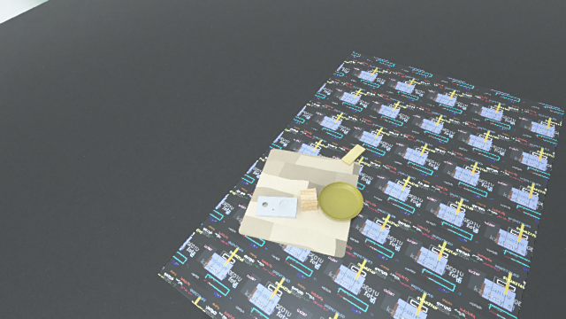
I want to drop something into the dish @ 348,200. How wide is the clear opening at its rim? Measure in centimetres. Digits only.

12.9

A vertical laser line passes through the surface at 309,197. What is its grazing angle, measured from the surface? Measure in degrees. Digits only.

90

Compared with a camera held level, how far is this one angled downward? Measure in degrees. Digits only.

51

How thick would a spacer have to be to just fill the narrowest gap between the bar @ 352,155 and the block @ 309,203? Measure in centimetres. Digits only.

16.2

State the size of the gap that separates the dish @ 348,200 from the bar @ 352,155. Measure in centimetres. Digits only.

8.2

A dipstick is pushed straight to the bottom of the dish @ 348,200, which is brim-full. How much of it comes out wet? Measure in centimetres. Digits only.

1.5

